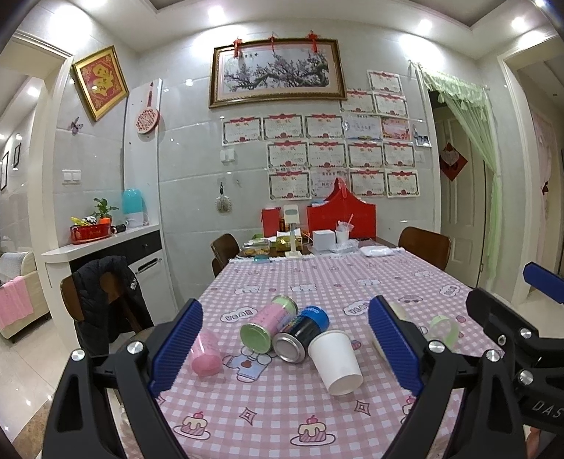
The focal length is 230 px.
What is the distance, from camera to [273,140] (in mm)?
1459

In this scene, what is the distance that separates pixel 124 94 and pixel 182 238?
1390 millimetres

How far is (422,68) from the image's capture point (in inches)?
50.92

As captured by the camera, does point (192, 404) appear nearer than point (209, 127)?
Yes

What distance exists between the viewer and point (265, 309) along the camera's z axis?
424mm

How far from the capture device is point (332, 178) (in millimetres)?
1484

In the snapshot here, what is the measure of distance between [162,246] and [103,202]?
1.958ft

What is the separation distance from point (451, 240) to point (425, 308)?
2245mm

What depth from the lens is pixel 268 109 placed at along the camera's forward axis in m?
1.427

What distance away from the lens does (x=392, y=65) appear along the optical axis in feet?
4.354

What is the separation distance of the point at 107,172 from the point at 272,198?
1279 millimetres

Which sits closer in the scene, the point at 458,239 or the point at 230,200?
the point at 230,200

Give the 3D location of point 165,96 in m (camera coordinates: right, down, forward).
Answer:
(-0.935, -1.077, 1.417)

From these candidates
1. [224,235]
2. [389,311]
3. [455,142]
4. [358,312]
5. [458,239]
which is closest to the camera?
[389,311]

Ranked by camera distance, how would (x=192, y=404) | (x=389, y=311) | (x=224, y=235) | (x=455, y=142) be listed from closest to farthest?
(x=389, y=311)
(x=192, y=404)
(x=224, y=235)
(x=455, y=142)

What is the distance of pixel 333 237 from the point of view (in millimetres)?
1117

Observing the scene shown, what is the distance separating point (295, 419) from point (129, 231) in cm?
145.3

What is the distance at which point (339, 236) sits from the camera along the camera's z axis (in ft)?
3.720

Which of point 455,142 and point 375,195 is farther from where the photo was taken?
point 455,142

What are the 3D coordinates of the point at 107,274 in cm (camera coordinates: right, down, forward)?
(-81.1, 20.1, 80.5)

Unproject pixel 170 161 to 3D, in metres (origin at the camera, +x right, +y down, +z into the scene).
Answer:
(-0.830, -0.515, 1.495)

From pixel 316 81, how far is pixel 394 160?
80.4cm

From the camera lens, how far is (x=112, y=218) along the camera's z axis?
1.284 m
